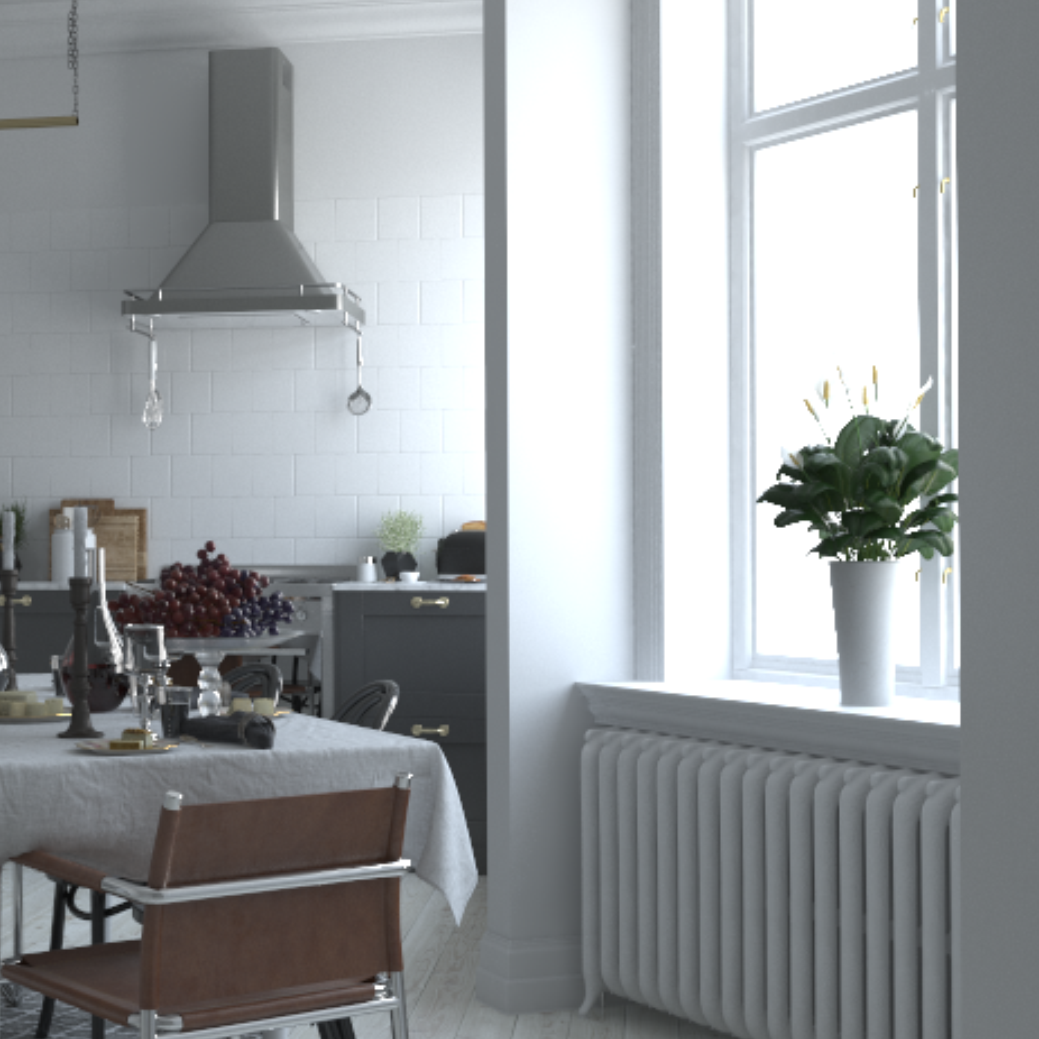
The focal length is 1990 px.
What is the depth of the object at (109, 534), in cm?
795.6
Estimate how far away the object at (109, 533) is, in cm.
801.0
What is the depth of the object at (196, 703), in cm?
434.0
